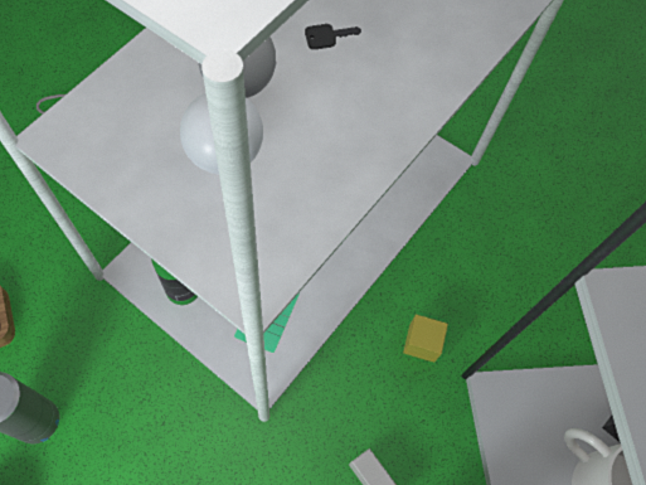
Depth to the can at (11, 408), please. Roughly is fine.
=> 59 centimeters.
Please report the distance between the lens and the spot at (44, 406). Roughly is fine.
=> 66 centimeters.
Checking: how far is the can at (11, 408) from the spot at (217, 320)? Roughly is fine.
=> 26 centimeters.
If I'm looking through this camera, how far away is the spot at (595, 432)? Roughly is fine.
=> 74 centimeters.
How far away from the viewer does the spot at (30, 370) sit? Roughly is fine.
=> 73 centimeters.
Tell me how far it is between the spot at (595, 432) and the spot at (44, 406). Roughly is fine.
=> 61 centimeters.
